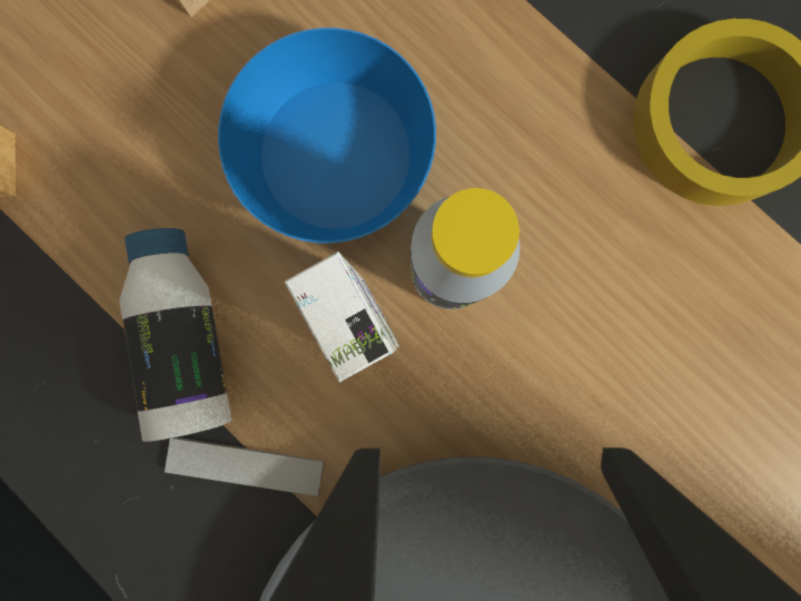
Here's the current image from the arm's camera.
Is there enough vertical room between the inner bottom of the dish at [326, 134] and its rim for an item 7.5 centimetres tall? No
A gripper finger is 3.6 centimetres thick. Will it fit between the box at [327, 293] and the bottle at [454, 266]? No
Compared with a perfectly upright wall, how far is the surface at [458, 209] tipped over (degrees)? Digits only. 90
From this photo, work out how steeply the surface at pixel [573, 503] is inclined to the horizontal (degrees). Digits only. 38
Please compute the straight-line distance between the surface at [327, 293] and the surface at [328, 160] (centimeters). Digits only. 13.8
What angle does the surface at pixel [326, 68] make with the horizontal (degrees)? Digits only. 66
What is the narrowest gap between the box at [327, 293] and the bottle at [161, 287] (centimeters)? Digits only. 5.9
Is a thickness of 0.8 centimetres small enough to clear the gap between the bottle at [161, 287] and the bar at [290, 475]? No
